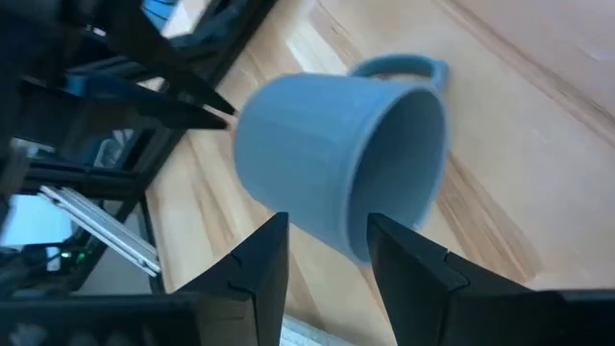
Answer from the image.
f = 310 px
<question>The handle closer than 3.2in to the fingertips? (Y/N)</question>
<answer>N.</answer>
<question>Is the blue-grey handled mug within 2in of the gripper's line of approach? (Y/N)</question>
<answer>Y.</answer>
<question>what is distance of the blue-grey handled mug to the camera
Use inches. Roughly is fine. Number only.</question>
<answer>5</answer>
